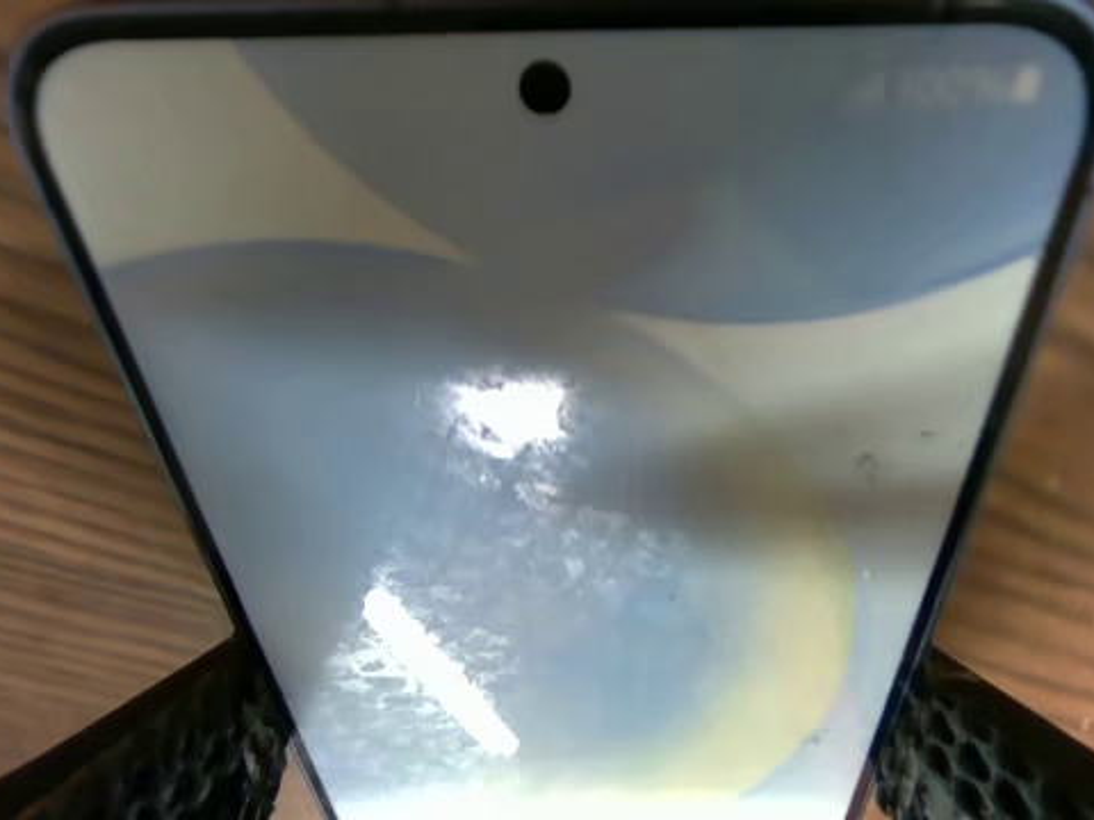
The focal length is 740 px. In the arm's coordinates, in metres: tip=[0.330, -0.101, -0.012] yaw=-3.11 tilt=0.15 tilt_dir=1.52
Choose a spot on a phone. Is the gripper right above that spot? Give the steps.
Phone: at (570, 285)
Where the gripper would land: (586, 673)
Gap right in the picture ~ 0.000 m
Gap up in the picture ~ 0.057 m
Picture right, in the arm's axes = (cos(yaw), sin(yaw)) = (cos(-3.11), sin(-3.11)) = (-1.000, -0.032)
Picture up, in the arm's axes = (-sin(yaw), cos(yaw)) = (0.032, -1.000)
Move = gap right * picture right + gap up * picture up = 0.000 * (-1.000, -0.032) + 0.057 * (0.032, -1.000) = (0.002, -0.057) m
New position = tip + move = (0.330, -0.101) + (0.002, -0.057) = (0.332, -0.158) m
Distance to move = sqrt(0.002**2 + (-0.057)**2) = 0.057 m
Lined up (within 0.02 m)? 0.057 >= 0.02, so no
